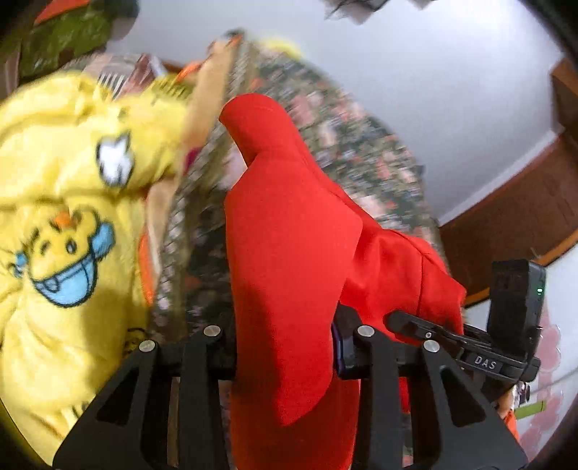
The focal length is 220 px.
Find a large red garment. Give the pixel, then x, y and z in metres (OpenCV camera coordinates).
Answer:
(289, 235), at (0.000, 0.001, 0.080)

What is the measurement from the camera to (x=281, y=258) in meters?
0.077

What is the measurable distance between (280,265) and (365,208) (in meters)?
0.327

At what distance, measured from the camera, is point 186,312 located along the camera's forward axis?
0.200 metres

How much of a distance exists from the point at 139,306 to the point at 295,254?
0.166 m

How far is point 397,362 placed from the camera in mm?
61

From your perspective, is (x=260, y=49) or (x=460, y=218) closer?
(x=260, y=49)

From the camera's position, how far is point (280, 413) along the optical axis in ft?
0.200

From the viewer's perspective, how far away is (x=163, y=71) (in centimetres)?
38.5

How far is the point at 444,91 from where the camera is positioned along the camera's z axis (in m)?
0.864

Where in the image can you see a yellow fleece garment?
(61, 253)

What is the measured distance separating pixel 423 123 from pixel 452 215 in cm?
121.2

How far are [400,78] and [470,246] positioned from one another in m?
1.574

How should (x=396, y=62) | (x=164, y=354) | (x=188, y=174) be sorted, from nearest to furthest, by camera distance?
(x=164, y=354), (x=188, y=174), (x=396, y=62)

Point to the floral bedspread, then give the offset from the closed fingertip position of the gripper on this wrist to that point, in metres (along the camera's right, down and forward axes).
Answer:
[361, 155], offset (0.152, -0.196, 0.299)

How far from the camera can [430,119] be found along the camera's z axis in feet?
3.458

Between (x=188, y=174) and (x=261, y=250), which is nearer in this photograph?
(x=261, y=250)

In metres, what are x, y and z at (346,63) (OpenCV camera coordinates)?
(0.291, -0.855, 0.853)

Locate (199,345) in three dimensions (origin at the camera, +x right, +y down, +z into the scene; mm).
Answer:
(-32, 40, 67)

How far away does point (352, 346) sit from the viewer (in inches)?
2.83
